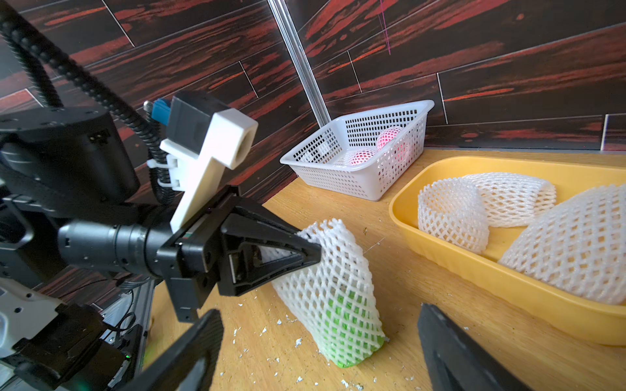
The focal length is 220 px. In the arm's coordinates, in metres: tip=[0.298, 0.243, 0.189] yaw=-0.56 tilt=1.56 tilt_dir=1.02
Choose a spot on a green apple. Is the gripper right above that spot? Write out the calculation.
Green apple: pixel (351, 333)
Going straight down, the gripper lands: below the image
Gap right in the image ≈ -0.017 m
Gap up in the image ≈ 0.065 m
Image right, in the arm's axes = (cos(yaw), sin(yaw)) = (cos(-0.56), sin(-0.56)) = (0.847, -0.531)
Image up, in the arm's axes = (-sin(yaw), cos(yaw)) = (0.531, 0.847)
Move = gap right × image right + gap up × image up = -0.017 × (0.847, -0.531) + 0.065 × (0.531, 0.847) = (0.020, 0.064) m
New position = tip + move = (0.298, 0.243) + (0.020, 0.064) = (0.318, 0.307) m
Distance to move = √(0.020² + 0.064²) = 0.067 m
Lined up (within 0.02 m)? 0.067 ≥ 0.02, so no
